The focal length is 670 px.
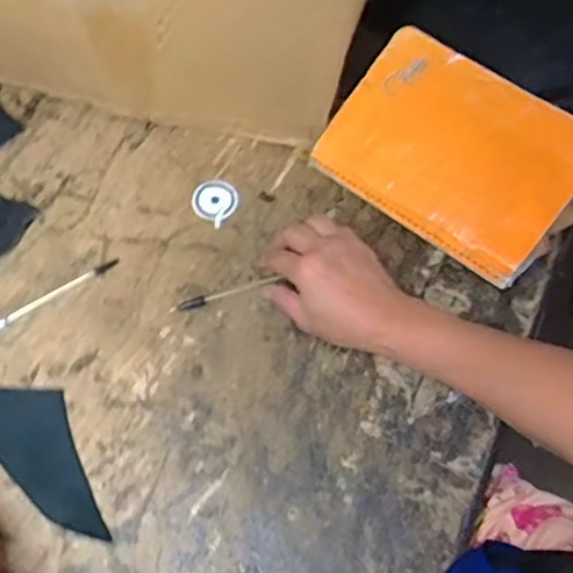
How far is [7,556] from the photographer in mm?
462

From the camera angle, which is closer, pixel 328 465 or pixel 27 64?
pixel 328 465

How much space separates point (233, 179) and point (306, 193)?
0.222 ft

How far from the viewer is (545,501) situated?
54.8 centimetres

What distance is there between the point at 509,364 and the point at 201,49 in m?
0.33

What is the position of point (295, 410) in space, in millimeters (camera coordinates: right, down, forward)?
(7, 94, 510)

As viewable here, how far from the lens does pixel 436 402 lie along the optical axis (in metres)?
0.52

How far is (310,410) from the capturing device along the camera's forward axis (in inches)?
20.09

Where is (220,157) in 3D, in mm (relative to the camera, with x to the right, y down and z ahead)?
(-61, -119, 610)

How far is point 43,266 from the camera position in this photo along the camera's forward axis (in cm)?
55.8

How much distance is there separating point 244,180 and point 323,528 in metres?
0.30

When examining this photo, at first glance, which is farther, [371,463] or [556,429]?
[371,463]

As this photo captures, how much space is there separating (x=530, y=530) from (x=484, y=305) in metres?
0.17

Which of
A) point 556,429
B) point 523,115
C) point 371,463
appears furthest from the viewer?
point 523,115

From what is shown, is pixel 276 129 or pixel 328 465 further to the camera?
pixel 276 129

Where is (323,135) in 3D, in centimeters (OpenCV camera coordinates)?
(3.3, -13.4, 59.1)

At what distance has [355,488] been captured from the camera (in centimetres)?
48.7

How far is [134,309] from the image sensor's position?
54.2cm

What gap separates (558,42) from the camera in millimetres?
555

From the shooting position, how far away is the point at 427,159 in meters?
0.56

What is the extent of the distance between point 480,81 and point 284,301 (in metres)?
0.25

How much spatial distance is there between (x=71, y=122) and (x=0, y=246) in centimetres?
14.0

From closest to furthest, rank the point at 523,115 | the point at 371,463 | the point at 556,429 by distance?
the point at 556,429 < the point at 371,463 < the point at 523,115
